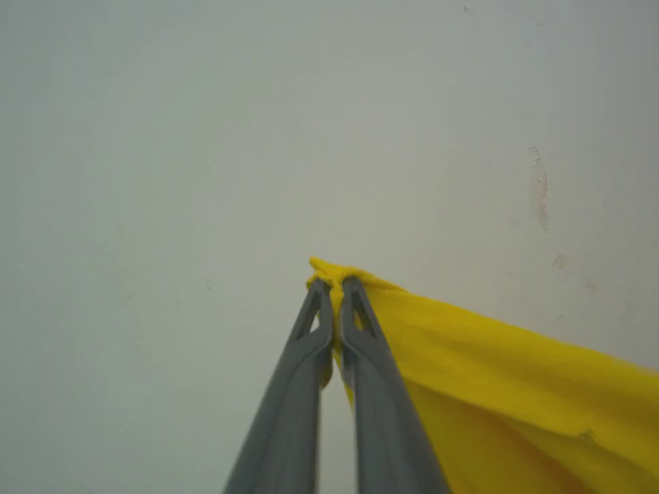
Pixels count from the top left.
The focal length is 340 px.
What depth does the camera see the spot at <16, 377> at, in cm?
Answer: Seen from the camera, the spot at <16, 377> lies at a depth of 35.7 cm.
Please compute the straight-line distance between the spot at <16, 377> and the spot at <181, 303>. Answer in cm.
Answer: The 3D distance between the spot at <16, 377> and the spot at <181, 303> comes to 19.6 cm.
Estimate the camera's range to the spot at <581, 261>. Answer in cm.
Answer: The depth of the spot at <581, 261> is 36.8 cm.
